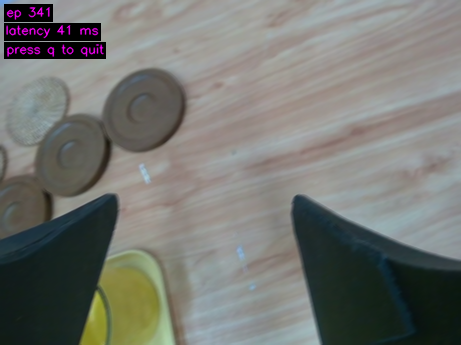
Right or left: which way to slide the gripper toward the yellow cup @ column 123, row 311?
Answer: left
